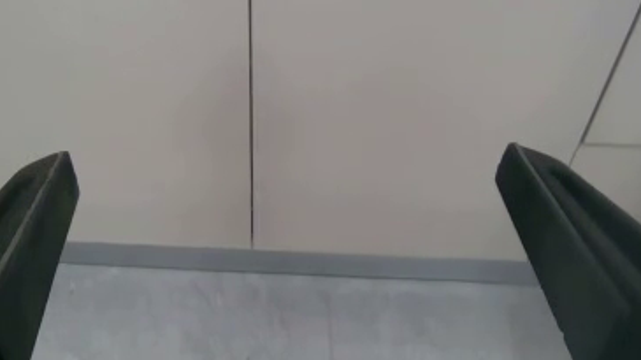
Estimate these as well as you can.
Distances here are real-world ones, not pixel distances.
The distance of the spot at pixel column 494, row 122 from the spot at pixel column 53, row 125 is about 0.573 metres.
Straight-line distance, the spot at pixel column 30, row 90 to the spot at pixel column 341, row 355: 0.595 metres.
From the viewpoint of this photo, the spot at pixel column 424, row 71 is 0.703 metres away.
